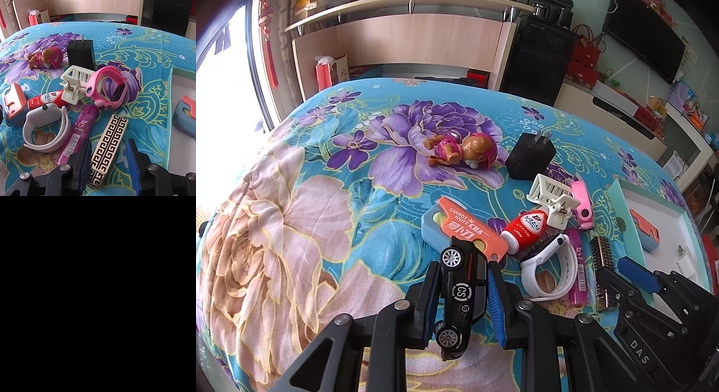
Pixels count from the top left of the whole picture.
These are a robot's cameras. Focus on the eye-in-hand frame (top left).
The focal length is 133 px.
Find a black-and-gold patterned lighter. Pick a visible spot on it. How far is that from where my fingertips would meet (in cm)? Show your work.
Where the fingertips would meet: at (108, 145), depth ~ 12.9 cm
Black-and-gold patterned lighter: at (107, 150), depth ~ 13.1 cm
Ahead = object depth - fingertip depth = 13.1 - 12.9 = 0.2 cm
Right of the fingertips ~ 0.0 cm
Down from the fingertips ~ 0.6 cm
Total distance = sqrt(ahead**2 + right**2 + down**2) = sqrt(0.2**2 + 0.0**2 + 0.6**2) = 0.6 cm
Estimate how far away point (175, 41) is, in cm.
28.3
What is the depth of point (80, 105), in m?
0.174
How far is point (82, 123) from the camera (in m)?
0.145
